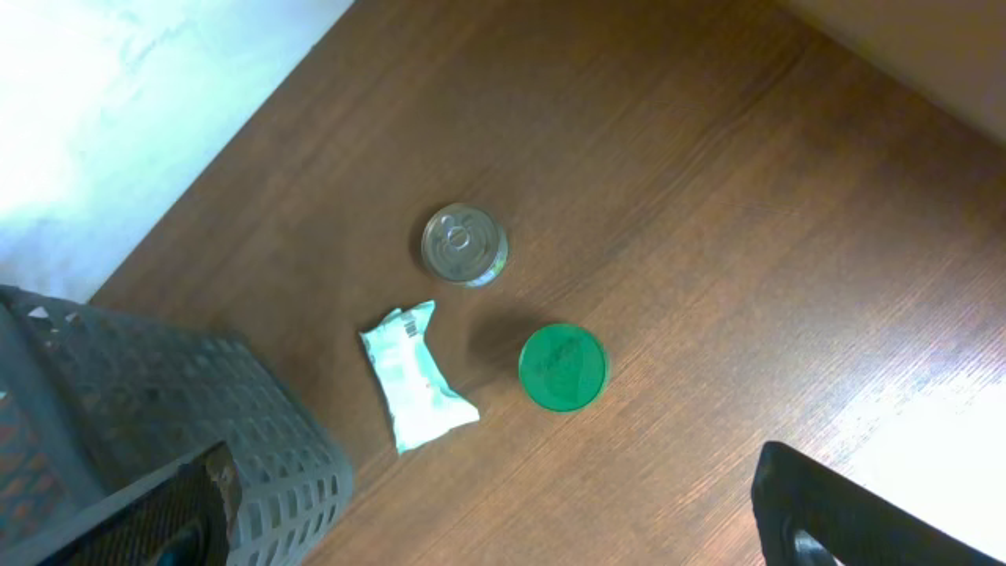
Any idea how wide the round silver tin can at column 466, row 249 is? 8.1 cm
